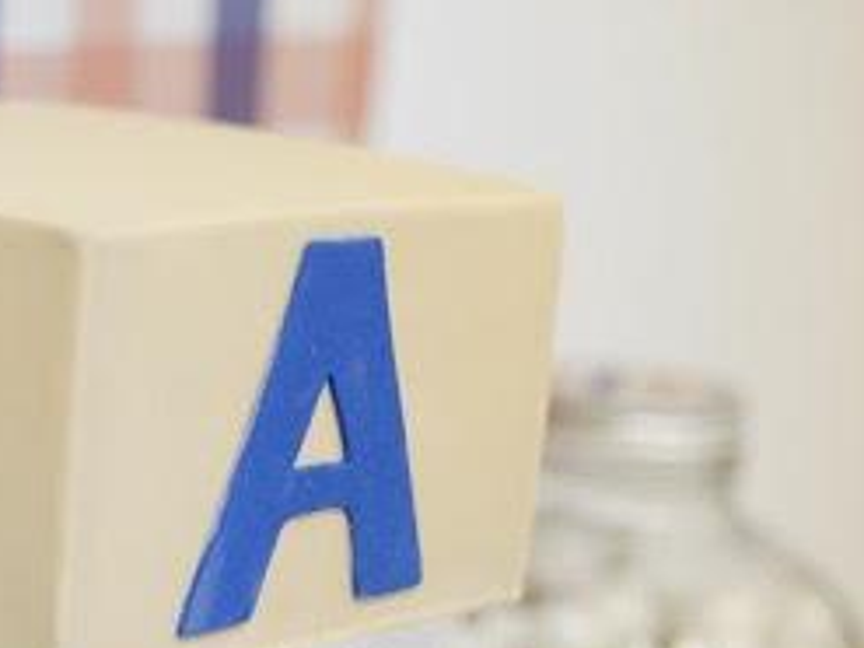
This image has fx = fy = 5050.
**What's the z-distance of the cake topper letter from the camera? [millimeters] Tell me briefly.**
The cake topper letter sits 1072 millimeters from the camera.

